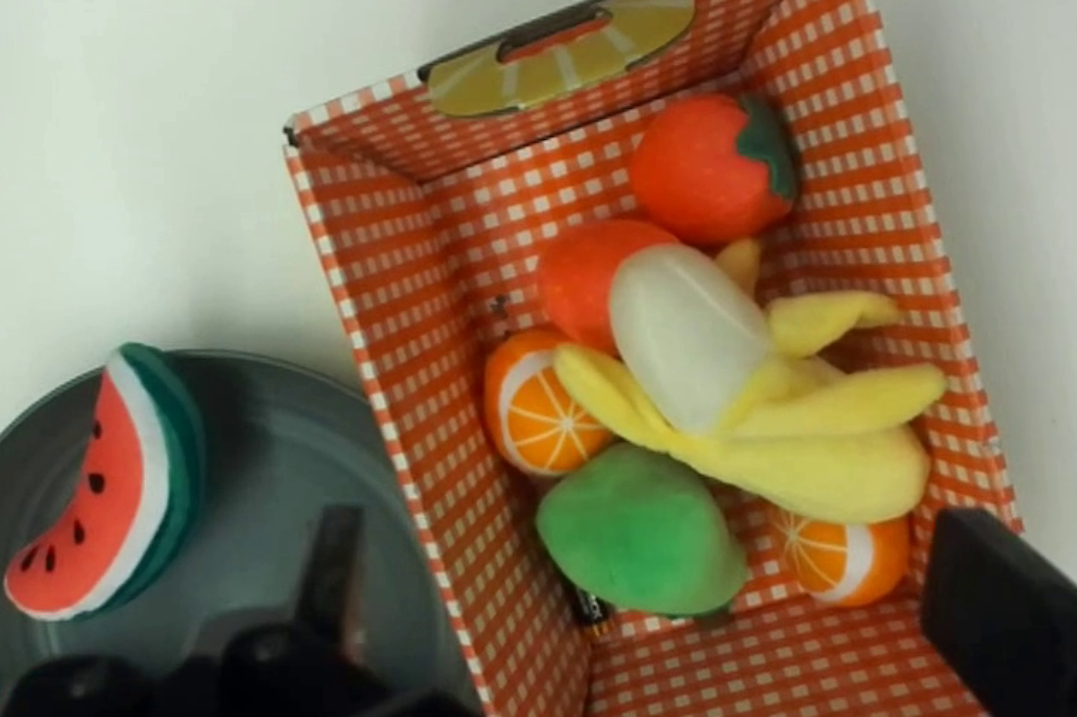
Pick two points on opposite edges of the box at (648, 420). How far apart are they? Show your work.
Physical span: about 17.9 cm
Edges: (407, 503), (961, 313)
Span in pixels = sqrt((961 - 407)^2 + (503 - 313)^2) = 586 px
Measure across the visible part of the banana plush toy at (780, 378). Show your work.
Physical span: about 10.6 cm
Edges: (610, 305), (915, 437)
Span in pixels = sqrt((915 - 610)^2 + (437 - 305)^2) = 332 px
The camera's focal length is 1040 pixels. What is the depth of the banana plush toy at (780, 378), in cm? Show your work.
Distance = focal length * physical span / span in pixels = 1040 * 10.6 / 332 = 33.2 cm
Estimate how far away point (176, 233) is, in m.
0.445
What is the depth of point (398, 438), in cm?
34.2
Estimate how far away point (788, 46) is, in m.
0.340
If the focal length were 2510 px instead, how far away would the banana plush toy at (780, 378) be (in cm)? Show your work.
Distance = focal length * physical span / span in pixels = 2510 * 10.6 / 332 = 80.1 cm
